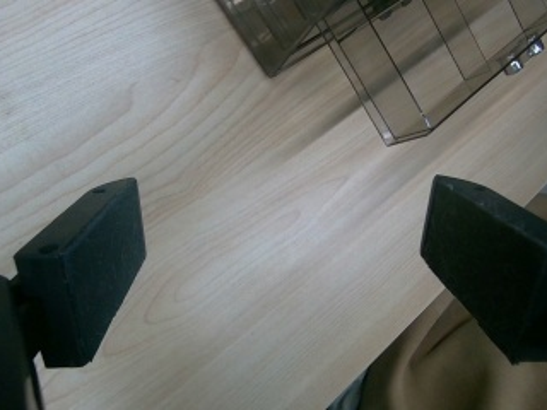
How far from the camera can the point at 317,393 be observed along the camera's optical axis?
0.263 metres

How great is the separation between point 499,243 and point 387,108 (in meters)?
0.138

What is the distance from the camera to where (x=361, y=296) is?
28.2cm

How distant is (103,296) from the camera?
82 mm

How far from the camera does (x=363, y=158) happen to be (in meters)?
0.294

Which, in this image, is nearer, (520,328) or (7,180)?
(520,328)

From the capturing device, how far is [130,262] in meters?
0.096

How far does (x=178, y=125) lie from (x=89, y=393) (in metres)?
0.172

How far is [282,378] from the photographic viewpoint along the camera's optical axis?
0.255m

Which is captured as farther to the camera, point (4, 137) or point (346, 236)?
point (346, 236)

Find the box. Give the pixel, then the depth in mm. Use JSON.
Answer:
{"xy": [409, 58], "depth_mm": 318}

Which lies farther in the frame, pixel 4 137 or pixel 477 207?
pixel 4 137

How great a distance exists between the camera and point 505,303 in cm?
8.0

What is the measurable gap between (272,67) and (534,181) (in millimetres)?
278

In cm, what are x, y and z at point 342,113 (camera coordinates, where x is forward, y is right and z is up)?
(29.1, 5.4, 7.1)

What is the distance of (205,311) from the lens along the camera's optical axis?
24.0 cm

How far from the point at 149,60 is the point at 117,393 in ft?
0.688

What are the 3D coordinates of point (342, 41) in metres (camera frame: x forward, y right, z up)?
(0.198, 0.037, 0.087)
